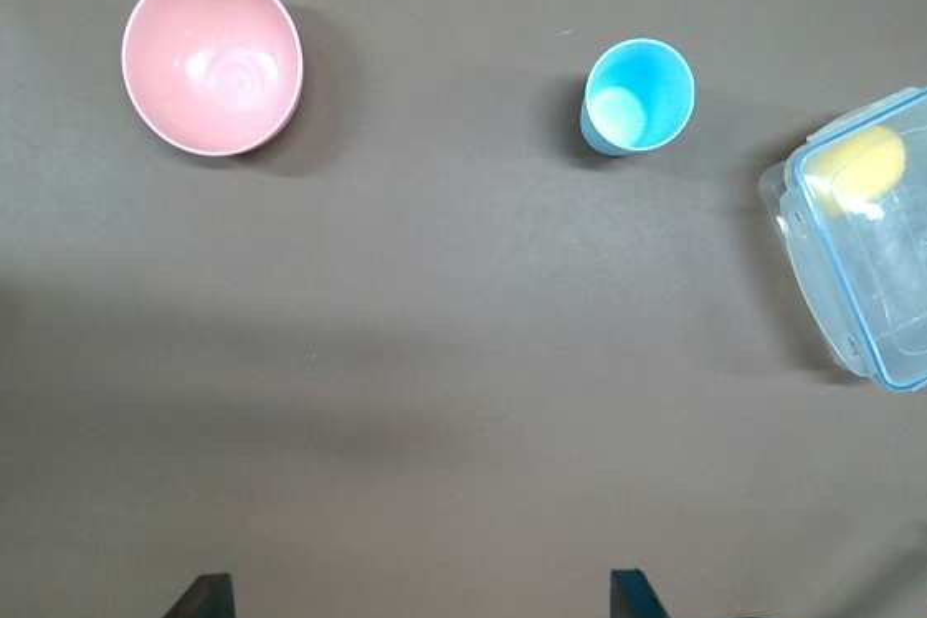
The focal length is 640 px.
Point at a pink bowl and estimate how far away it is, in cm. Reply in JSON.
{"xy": [210, 61], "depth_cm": 51.0}
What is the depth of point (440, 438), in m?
0.563
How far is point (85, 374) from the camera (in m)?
0.557
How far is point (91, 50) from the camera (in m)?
0.521
